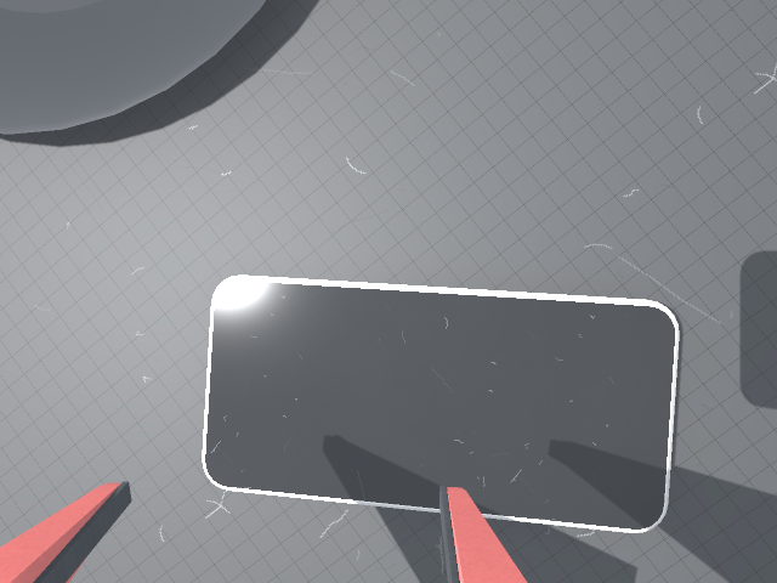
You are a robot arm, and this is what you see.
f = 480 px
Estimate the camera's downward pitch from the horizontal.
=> 84°
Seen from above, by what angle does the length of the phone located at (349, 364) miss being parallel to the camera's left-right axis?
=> 4°
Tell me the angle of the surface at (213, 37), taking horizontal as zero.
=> 12°
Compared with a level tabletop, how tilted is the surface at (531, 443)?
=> 0°
